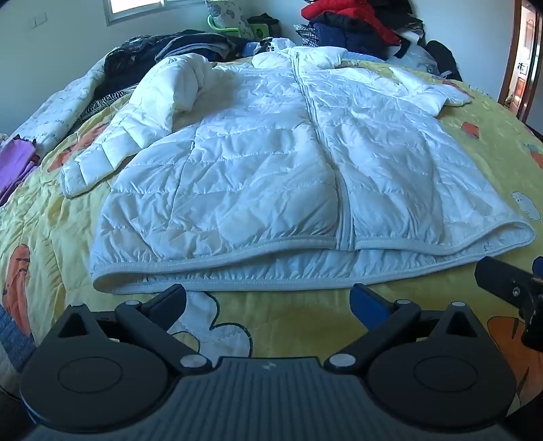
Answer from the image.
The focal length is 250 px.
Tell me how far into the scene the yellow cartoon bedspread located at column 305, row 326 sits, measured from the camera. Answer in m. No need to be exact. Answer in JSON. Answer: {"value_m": 0.19}
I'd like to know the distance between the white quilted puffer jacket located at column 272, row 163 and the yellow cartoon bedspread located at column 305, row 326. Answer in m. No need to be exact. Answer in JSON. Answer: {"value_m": 0.18}
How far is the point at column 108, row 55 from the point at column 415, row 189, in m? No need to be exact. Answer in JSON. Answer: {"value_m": 1.15}
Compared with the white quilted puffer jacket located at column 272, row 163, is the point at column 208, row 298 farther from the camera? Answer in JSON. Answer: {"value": false}
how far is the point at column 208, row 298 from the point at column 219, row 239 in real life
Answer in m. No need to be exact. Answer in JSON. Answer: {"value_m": 0.05}
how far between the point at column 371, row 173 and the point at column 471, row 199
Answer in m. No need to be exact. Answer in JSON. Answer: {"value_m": 0.14}
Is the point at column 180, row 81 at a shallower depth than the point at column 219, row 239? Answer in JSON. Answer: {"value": false}
